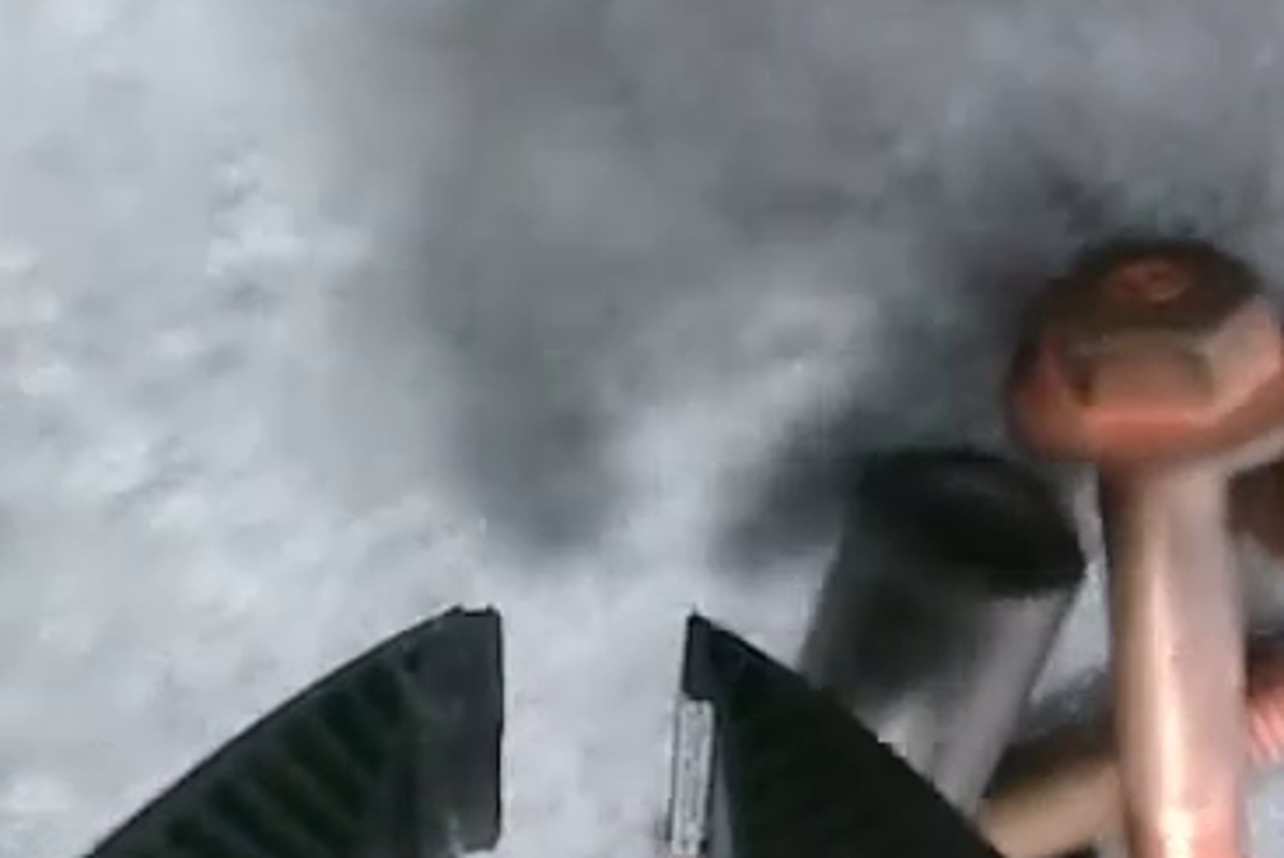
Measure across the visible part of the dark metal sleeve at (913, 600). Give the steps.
Physical size ≈ 1.7 cm
Edge pixels: (834, 565), (1045, 659)
Apparent size = √((1045 - 834)² + (659 - 565)²) = 231 px
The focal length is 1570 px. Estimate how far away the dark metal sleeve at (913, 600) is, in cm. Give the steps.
Distance = focal length · physical size / apparent size = 1570 · 1.7 / 231 = 11.6 cm
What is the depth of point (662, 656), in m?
0.137
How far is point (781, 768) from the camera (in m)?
0.108
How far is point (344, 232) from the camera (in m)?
0.108
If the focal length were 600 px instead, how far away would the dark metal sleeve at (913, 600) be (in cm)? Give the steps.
Distance = focal length · physical size / apparent size = 600 · 1.7 / 231 = 4.4 cm
